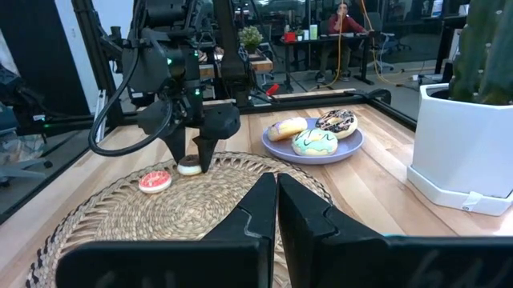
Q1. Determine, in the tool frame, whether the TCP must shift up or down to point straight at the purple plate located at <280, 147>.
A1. Down

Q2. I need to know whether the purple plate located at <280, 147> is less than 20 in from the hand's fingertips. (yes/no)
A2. Yes

